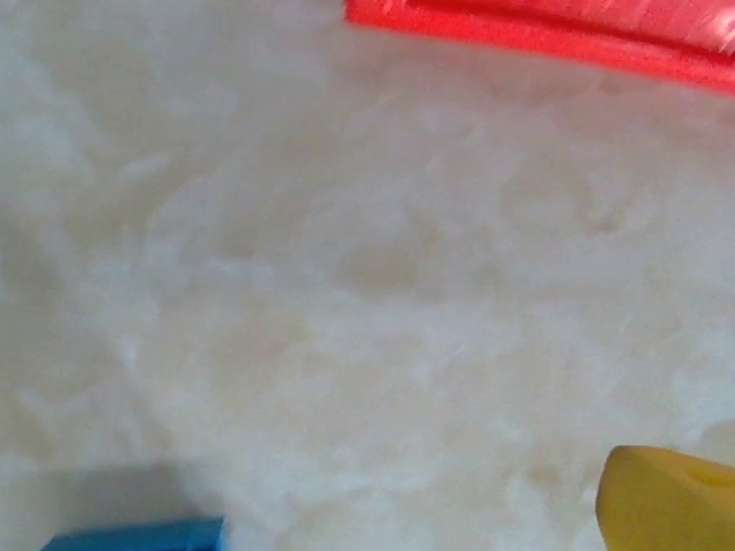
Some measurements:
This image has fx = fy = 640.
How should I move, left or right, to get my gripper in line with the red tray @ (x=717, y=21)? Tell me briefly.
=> It's right for the red tray.
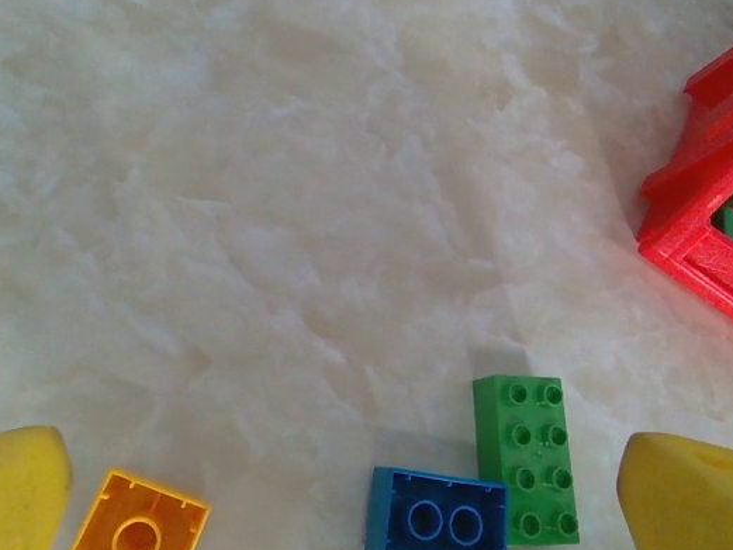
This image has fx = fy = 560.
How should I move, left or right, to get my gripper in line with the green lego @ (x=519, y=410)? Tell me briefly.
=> It's right for the green lego @ (x=519, y=410).
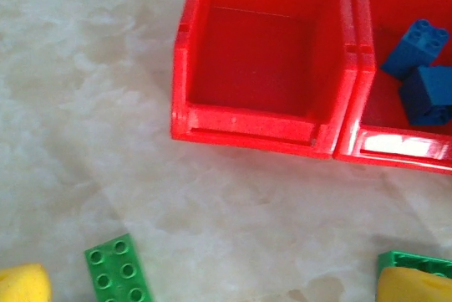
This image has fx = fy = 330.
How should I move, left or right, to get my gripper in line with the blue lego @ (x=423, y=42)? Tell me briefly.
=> It's right for the blue lego @ (x=423, y=42).
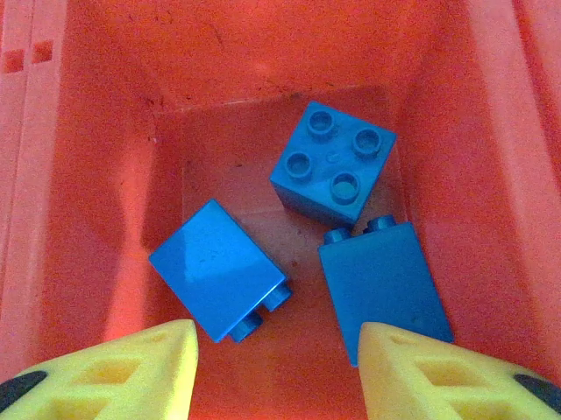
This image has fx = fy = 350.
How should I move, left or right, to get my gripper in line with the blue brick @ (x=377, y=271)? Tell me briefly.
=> It's right for the blue brick @ (x=377, y=271).
